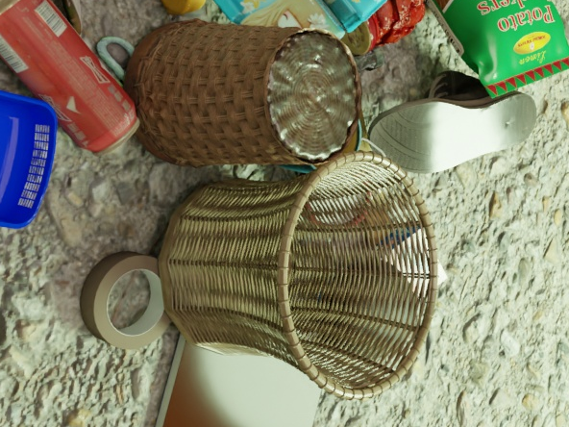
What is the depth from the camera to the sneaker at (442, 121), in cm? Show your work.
Opposite edges: (376, 149), (530, 97)
Actual span across the line of sight ≈ 20.4 cm
Span in pixels = √((530 − 376)² + (149 − 97)²) = 163 px
Focal length ≈ 880 px
Distance from the camera = focal length × actual span ÷ span in pixels = 880 × 20.4 ÷ 163 = 110.1 cm
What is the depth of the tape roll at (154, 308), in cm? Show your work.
Opposite edges: (125, 251), (125, 349)
Actual span across the line of sight ≈ 9.8 cm
Span in pixels = 349 − 251 = 98 px
Distance from the camera = focal length × actual span ÷ span in pixels = 880 × 9.8 ÷ 98 = 88.0 cm
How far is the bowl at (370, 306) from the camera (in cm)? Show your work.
Opposite edges: (319, 309), (424, 309)
Actual span across the line of sight ≈ 12.2 cm
Span in pixels = 424 − 319 = 105 px
Distance from the camera = focal length × actual span ÷ span in pixels = 880 × 12.2 ÷ 105 = 102.2 cm
